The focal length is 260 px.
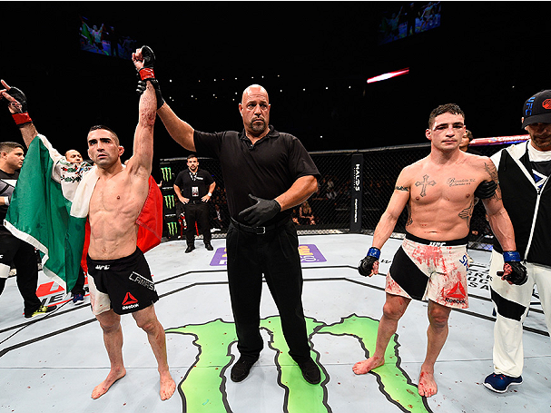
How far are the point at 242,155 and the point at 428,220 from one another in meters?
1.23

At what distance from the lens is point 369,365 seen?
73.0 inches

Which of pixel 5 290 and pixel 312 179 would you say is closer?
pixel 312 179

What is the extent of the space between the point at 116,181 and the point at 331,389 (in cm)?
194

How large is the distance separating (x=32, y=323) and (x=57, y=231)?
1343mm

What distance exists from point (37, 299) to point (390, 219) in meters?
3.67

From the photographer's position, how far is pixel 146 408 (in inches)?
62.5

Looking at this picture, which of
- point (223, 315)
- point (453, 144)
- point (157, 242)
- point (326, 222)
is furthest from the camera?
point (326, 222)

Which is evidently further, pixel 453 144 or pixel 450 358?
pixel 450 358

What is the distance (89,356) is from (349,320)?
2.30 meters

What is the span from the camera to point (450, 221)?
160cm

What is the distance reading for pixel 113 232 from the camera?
1.60 m

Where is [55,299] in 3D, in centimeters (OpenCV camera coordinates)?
(-268, 114, 311)

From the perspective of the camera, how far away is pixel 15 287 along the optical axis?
11.6ft

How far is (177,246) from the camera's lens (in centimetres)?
551

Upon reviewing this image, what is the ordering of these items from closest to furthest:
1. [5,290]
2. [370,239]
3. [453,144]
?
[453,144] → [5,290] → [370,239]

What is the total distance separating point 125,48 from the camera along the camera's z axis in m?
9.19

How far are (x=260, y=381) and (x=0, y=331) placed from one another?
8.79 feet

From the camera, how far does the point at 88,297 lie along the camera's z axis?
3214 mm

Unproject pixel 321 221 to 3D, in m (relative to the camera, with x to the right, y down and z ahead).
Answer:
(1.38, 0.47, 7.79)

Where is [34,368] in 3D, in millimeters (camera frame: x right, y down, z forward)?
(-1869, 1258, 1968)

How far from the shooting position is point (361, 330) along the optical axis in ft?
7.81

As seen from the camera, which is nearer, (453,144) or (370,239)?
(453,144)
